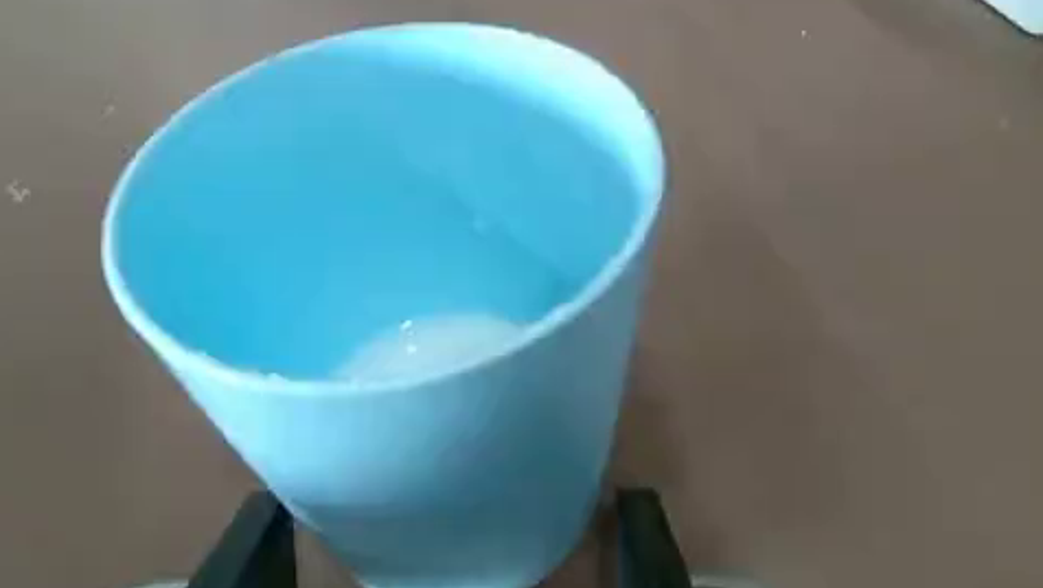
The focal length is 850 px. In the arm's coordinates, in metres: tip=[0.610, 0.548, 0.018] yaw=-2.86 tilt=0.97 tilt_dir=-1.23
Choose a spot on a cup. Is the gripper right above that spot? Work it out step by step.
Cup: at (439, 281)
Where the gripper would land: (468, 549)
Gap right in the image ≈ -0.003 m
Gap up in the image ≈ 0.037 m
Image right, in the arm's axes = (cos(yaw), sin(yaw)) = (cos(-2.86), sin(-2.86)) = (-0.961, -0.278)
Image up, in the arm's axes = (-sin(yaw), cos(yaw)) = (0.278, -0.961)
Move = gap right · image right + gap up · image up = -0.003 · (-0.961, -0.278) + 0.037 · (0.278, -0.961) = (0.013, -0.035) m
New position = tip + move = (0.610, 0.548) + (0.013, -0.035) = (0.623, 0.513) m
Length of the move = √(0.013² + (-0.035)²) = 0.037 m
Lined up (within 0.02 m)? 0.037 ≥ 0.02, so no
